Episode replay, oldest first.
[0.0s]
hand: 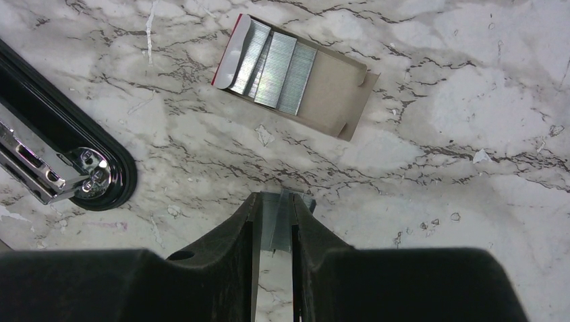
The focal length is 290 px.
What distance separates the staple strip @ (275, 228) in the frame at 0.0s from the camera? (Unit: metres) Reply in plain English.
I'd estimate 0.167m.

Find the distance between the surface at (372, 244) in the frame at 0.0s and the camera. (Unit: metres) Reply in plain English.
0.172m or so.

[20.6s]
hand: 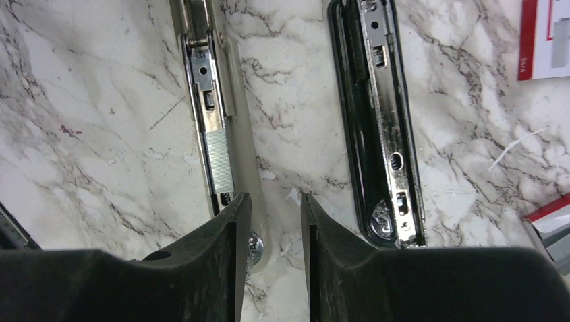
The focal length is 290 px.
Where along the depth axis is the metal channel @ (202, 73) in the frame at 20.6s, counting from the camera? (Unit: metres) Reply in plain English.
About 0.158m from the camera.

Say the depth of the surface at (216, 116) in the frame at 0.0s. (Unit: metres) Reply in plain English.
Approximately 0.161m.

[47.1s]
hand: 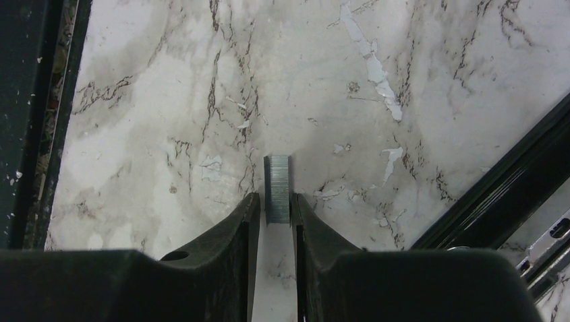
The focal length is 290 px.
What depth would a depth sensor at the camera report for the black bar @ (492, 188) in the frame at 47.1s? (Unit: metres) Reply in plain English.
0.133m or so.

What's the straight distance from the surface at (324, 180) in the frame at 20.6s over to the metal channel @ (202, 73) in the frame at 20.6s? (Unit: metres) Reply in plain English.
The distance is about 0.097m.

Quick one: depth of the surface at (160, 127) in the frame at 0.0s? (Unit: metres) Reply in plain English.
Approximately 0.163m.

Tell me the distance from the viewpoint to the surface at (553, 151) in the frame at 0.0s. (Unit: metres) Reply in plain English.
The surface at (553, 151) in the frame at 0.0s sits about 0.163m away.

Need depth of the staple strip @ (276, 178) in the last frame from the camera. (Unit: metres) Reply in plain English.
0.151m.

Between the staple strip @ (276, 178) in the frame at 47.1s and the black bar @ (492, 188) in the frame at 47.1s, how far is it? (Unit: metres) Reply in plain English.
It comes to 0.101m.

